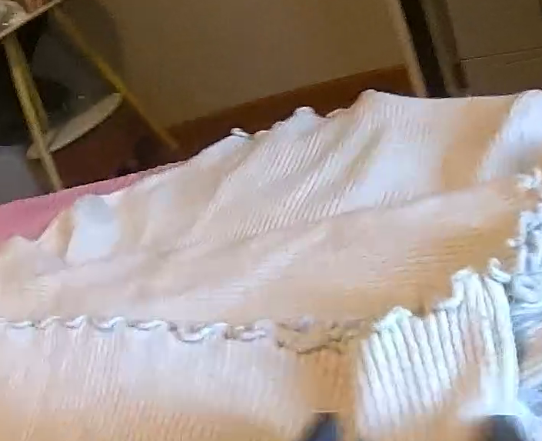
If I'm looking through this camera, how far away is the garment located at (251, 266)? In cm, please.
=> It's about 26.7 cm away.
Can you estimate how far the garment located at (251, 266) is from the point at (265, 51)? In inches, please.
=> About 64.2 in apart.
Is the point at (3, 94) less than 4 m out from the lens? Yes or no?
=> Yes.
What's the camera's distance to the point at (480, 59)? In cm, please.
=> The point at (480, 59) sits about 114.0 cm away.
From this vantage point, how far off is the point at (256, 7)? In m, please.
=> Looks like 1.719 m.
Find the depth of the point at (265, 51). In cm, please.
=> Estimated at 179.9 cm.
